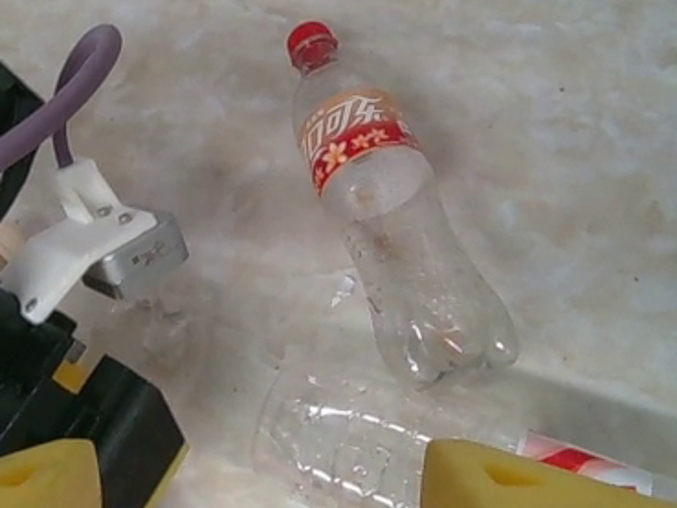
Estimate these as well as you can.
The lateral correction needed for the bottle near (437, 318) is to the right.
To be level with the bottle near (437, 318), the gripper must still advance 21cm.
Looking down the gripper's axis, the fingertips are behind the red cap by 38cm.
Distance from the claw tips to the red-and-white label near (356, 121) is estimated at 31cm.
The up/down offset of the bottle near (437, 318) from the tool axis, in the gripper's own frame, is 12cm down.
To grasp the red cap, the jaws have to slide right.
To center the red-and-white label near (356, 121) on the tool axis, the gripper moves 5cm to the right and 6cm down.
